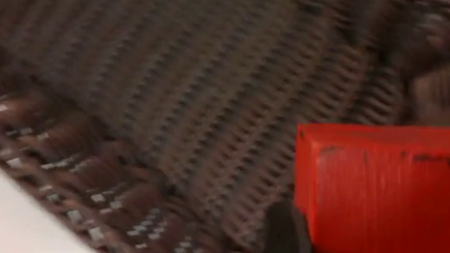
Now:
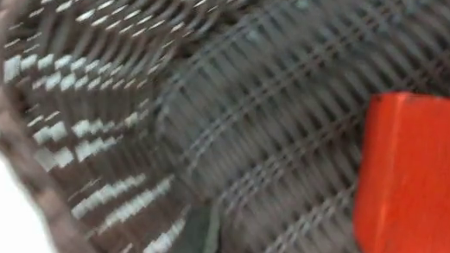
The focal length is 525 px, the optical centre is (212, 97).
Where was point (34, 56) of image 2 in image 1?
out of view
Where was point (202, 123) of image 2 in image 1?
[16, 27]
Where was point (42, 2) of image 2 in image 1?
out of view
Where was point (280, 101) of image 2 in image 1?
out of view
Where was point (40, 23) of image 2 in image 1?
out of view
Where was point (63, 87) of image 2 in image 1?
out of view
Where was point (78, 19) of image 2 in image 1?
out of view
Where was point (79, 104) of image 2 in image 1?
out of view
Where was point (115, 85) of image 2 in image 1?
out of view
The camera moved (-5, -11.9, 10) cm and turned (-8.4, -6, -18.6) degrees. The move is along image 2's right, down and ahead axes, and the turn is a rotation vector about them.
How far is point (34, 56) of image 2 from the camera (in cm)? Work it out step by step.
Match in image 1: out of view, so can't triangulate
Estimated depth ≈ 16.2 cm
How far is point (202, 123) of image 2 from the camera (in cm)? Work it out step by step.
Match in image 1: (16, 27)
Lens distortion: small
Corrected for the turn = (16, 27) rotated by (8.4, 6, 18.6) degrees = (114, -100)
Parallax in y = -100 - 123 = -223 px
Pixels from centre = -100 - 97 = -197 px
Depth = (focal length × move down - pixels from centre × move ahead) / parallax = (525 × (-11.9) - (-197) × 10) / (-223) = (-6247.5 - (-1970)) / (-223) = -4277.5 / (-223) = 19.2 cm
